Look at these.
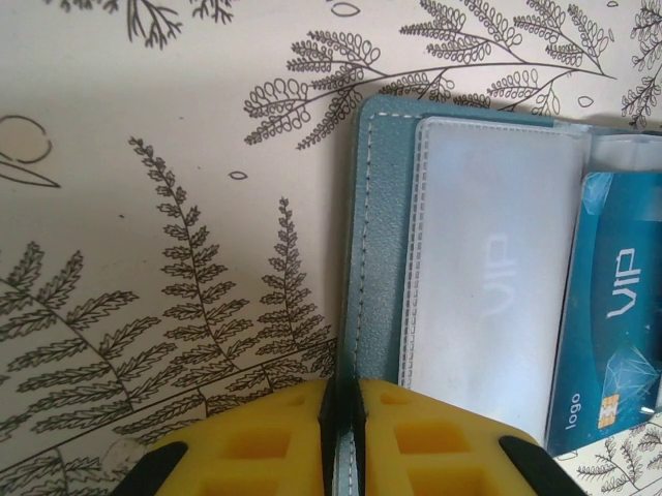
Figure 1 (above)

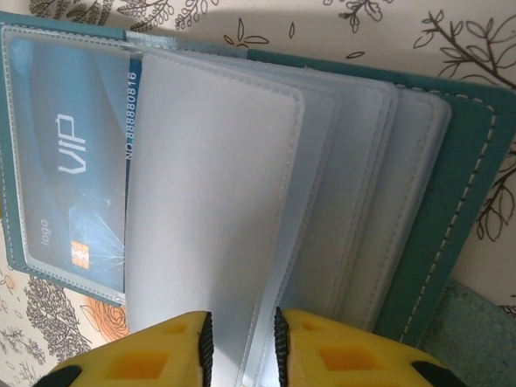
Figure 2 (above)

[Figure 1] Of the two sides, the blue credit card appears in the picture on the right.
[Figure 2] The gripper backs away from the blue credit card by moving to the right.
